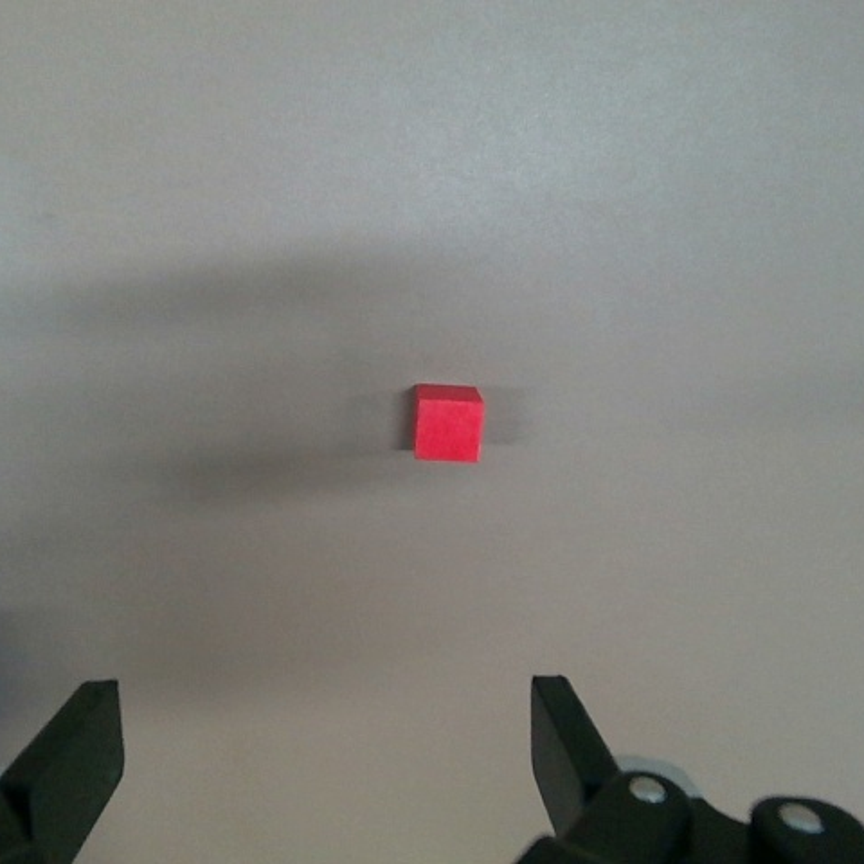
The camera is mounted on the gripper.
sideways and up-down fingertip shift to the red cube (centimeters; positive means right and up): [5.4, 4.0]
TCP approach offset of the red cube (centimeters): 22.2
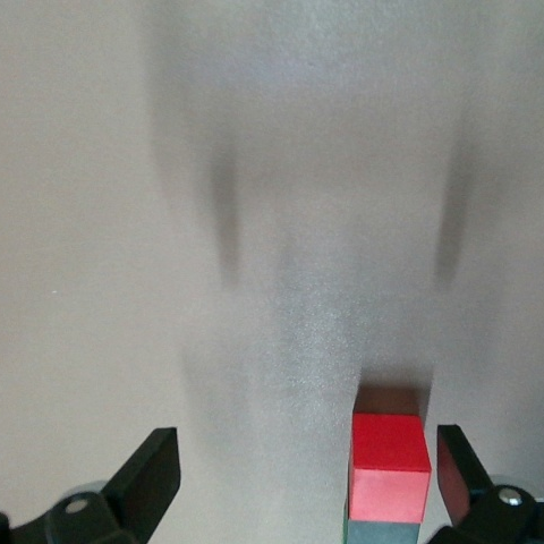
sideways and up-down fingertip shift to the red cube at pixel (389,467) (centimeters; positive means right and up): [3.4, -3.0]
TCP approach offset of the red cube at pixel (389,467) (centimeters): 2.8
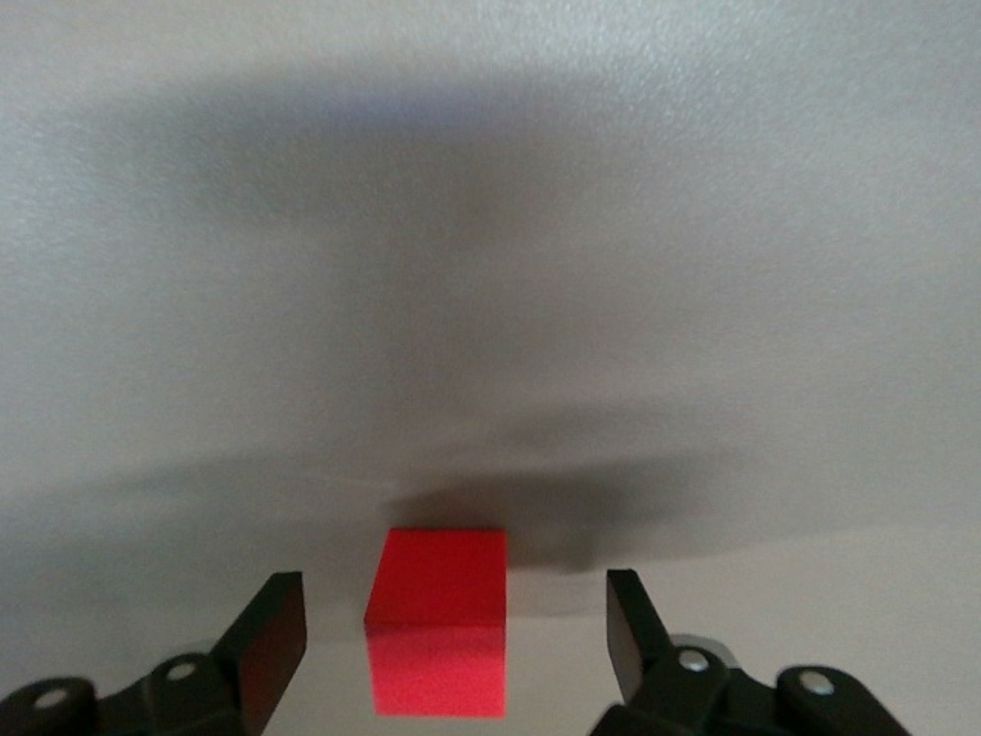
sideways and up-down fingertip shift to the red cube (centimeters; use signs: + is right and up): [-0.3, -0.6]
